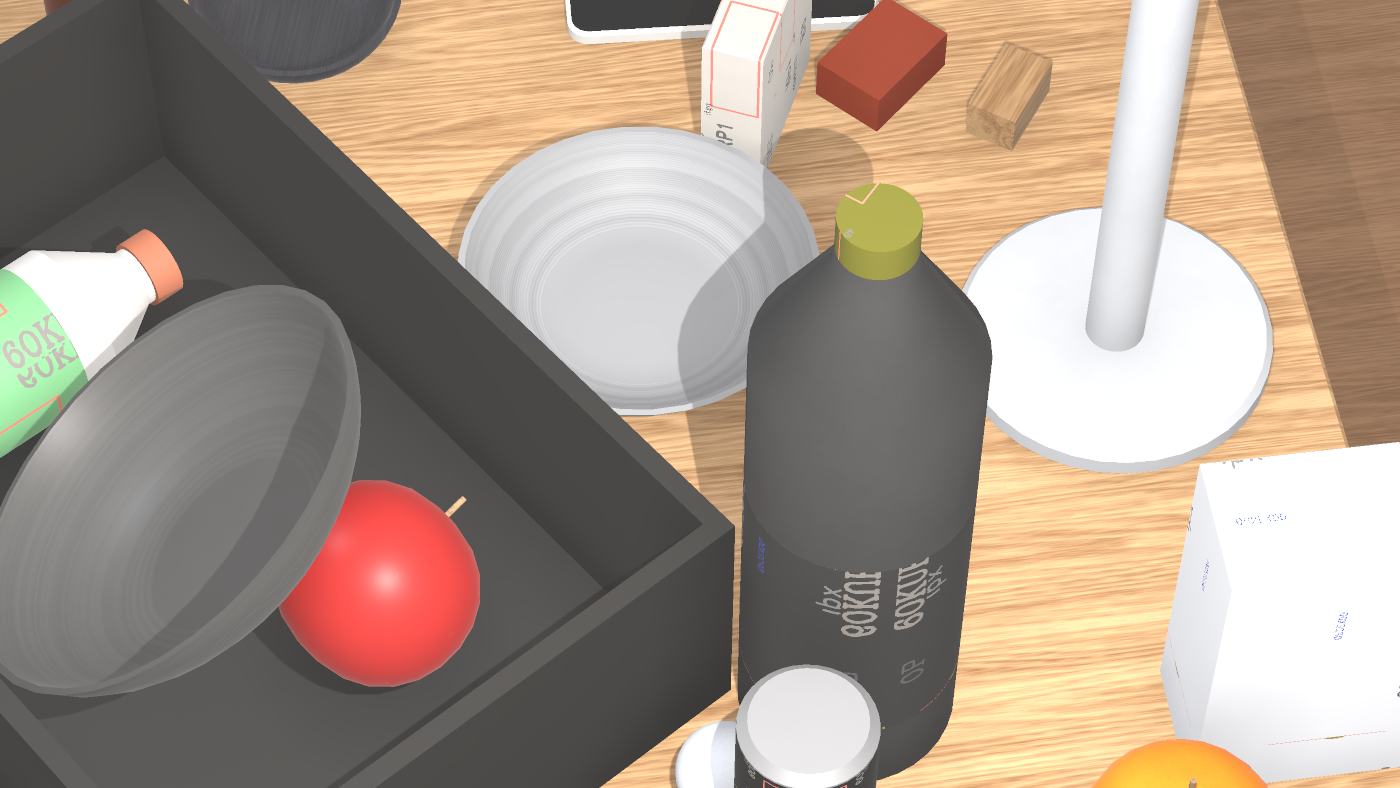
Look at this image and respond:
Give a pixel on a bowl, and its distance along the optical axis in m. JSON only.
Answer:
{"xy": [640, 260], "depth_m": 1.752}

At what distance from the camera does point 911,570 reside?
148.4cm

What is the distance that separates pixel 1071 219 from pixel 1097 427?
11.1cm

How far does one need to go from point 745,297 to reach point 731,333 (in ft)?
0.06

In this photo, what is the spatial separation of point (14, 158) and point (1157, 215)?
19.09 inches

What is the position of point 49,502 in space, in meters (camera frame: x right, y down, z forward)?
(-0.263, 0.044, 1.626)

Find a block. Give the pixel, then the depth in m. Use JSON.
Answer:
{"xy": [1009, 97], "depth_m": 1.786}

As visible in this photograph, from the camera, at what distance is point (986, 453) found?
169.9 centimetres

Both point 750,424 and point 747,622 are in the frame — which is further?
point 747,622

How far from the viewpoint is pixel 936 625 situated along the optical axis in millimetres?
1531

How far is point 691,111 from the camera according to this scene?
180.6 cm

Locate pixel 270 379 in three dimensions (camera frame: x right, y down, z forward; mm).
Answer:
(-172, -6, 1612)

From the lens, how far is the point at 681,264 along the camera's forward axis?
1.75 m

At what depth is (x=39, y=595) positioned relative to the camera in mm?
1602

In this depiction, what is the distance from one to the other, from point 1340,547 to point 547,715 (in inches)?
12.01

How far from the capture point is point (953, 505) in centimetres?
146.7

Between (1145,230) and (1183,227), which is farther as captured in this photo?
(1183,227)

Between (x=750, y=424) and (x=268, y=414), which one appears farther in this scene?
(x=268, y=414)

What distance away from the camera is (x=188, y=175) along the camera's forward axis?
5.820 feet
